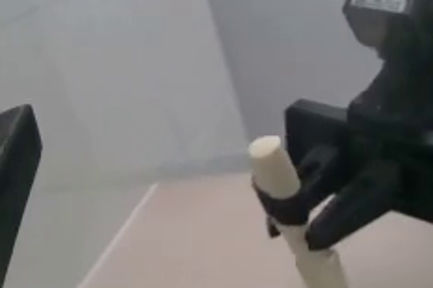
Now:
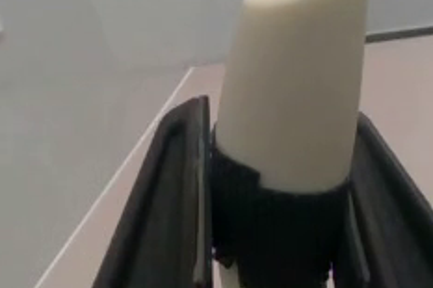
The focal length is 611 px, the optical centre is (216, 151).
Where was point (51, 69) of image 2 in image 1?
hidden
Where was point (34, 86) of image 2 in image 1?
out of view
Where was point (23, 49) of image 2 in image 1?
out of view
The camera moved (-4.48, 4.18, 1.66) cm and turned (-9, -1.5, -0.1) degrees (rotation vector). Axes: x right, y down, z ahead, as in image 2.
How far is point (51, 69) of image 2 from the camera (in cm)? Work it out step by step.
In image 1: hidden, so can't triangulate
Depth ≈ 78.6 cm
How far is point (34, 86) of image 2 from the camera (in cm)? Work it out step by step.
In image 1: out of view, so can't triangulate
Depth ≈ 75.4 cm
